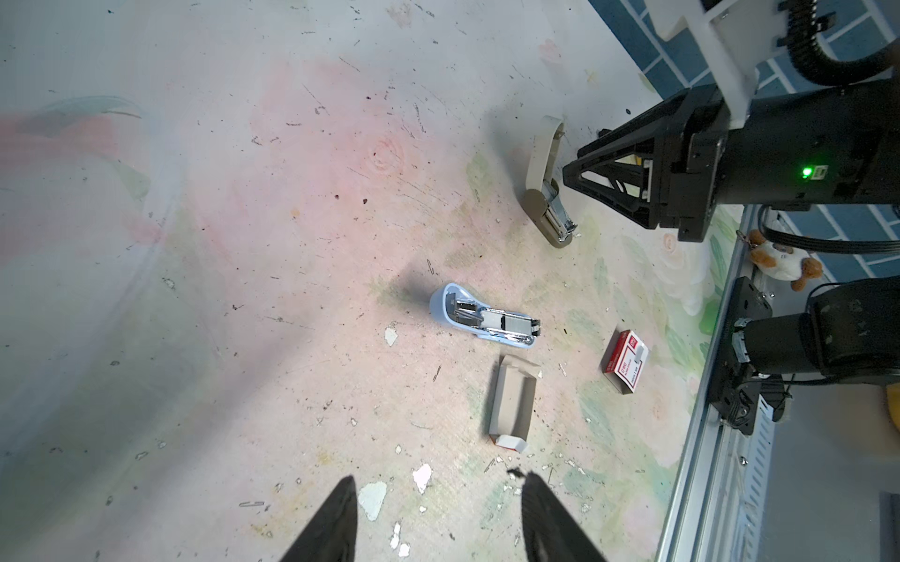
gap between jaw tips and the red-and-white box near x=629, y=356? Tell me briefly.
Something like 28.5 centimetres.
